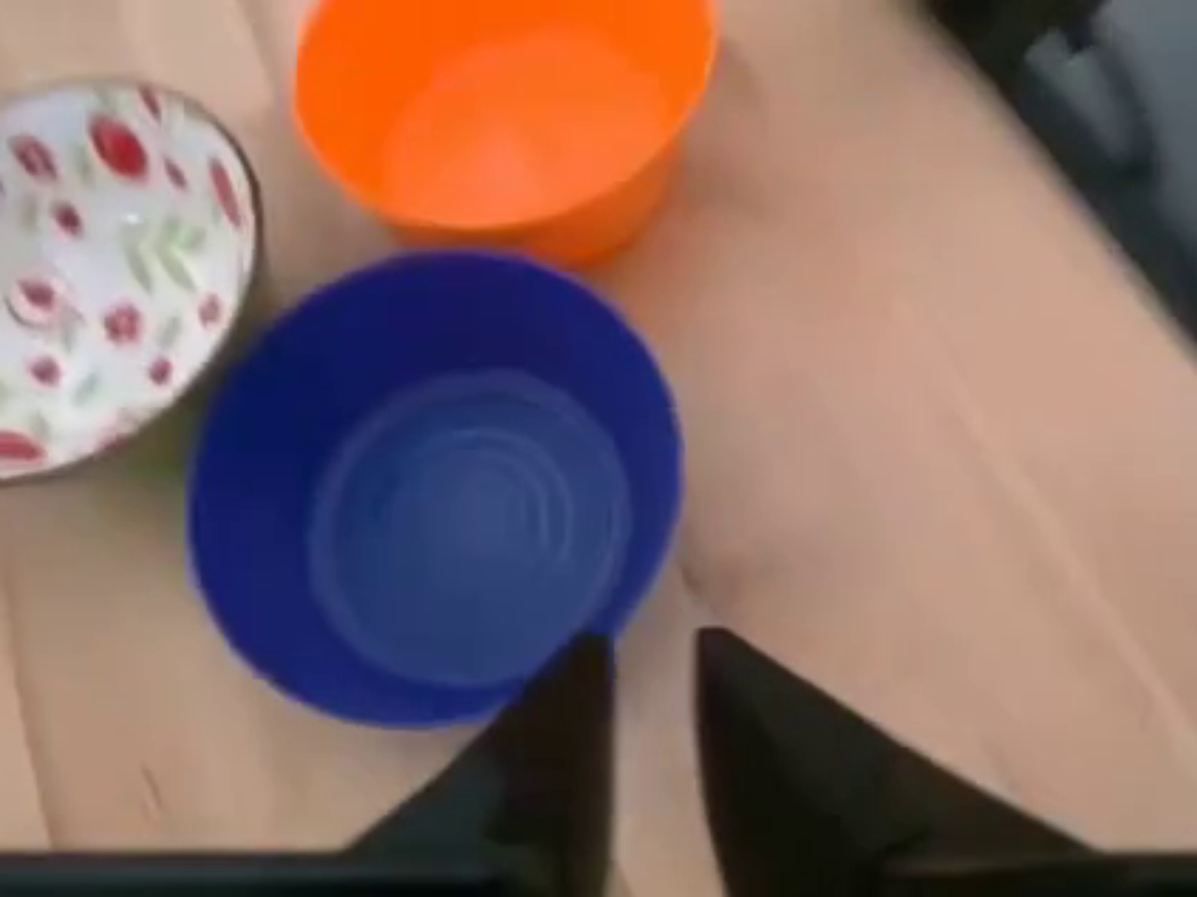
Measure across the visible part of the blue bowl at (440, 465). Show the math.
Physical size ≈ 12.4 cm
Opposite edges: (215, 619), (646, 352)
Size in the image = √((646 - 215)² + (619 - 352)²) = 507 px
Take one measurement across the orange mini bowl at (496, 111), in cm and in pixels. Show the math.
Physical size ≈ 11.3 cm
Opposite edges: (304, 132), (680, 132)
Size in the image = 680 - 304 = 376 px
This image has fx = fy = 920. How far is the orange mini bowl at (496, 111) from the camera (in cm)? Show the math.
Distance = focal length × physical size / size in the image = 920 × 11.3 / 376 = 27.6 cm
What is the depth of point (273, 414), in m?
0.244
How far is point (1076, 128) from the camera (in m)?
0.271
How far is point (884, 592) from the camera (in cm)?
24.2
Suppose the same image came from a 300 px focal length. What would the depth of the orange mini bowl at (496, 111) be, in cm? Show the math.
Distance = focal length × physical size / size in the image = 300 × 11.3 / 376 = 9.0 cm
